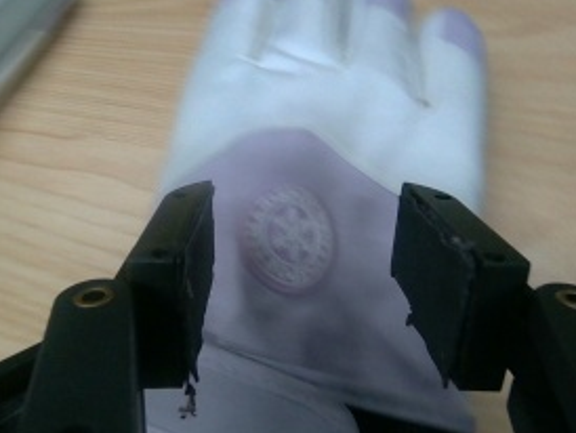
[request] To grasp the round emblem at (289, 236), what opening width is needed? (in m) Roughly is fine.
[reply] 0.03
[request] What distance is the round emblem at (289, 236) from the camera at? (in m) Roughly is fine.
[reply] 0.14
